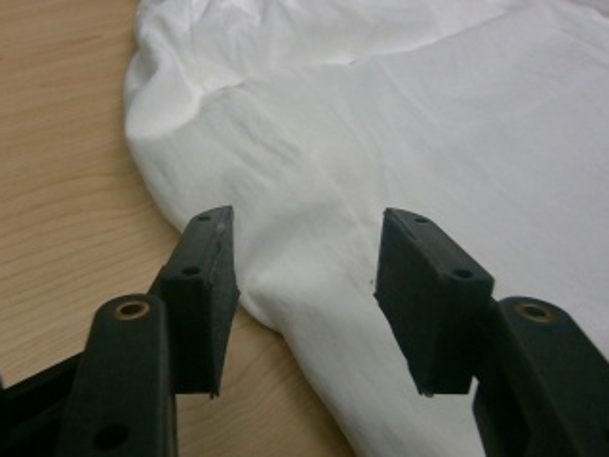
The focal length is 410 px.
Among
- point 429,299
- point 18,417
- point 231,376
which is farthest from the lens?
point 231,376

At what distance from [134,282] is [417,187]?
0.15 metres

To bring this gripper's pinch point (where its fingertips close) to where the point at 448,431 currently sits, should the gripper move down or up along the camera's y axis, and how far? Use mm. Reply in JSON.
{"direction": "down", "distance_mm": 64}

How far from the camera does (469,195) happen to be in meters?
0.23

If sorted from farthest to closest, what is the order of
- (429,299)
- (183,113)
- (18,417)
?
(183,113), (429,299), (18,417)

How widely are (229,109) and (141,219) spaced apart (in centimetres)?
8.3

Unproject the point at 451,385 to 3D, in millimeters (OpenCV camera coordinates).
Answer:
(28, 30, 82)

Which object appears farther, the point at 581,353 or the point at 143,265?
the point at 143,265

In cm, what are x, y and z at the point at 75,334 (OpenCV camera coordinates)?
(-9.0, 4.1, 15.4)

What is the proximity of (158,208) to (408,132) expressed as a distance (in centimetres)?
15.2

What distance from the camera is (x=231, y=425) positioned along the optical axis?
147mm

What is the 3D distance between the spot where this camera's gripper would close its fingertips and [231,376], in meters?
0.07

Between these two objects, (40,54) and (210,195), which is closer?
(210,195)

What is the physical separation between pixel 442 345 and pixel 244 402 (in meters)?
0.10

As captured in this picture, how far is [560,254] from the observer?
0.692 ft

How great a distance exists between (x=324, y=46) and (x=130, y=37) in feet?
0.49

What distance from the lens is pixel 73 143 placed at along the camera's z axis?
228 mm

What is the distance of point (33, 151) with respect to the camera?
0.22m

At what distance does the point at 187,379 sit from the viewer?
7.8cm

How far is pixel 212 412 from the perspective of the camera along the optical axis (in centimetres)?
14.9

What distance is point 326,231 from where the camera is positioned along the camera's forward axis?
193mm

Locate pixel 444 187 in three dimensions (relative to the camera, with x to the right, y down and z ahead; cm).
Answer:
(7.5, -2.2, 23.1)

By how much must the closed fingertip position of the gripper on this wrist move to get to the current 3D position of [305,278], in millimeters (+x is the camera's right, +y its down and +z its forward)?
(0, 14, 62)

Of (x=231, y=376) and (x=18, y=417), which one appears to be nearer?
(x=18, y=417)

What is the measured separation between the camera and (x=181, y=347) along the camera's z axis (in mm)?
76

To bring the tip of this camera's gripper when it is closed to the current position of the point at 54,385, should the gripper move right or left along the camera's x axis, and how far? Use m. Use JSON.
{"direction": "left", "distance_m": 0.040}

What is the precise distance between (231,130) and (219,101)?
0.084 feet
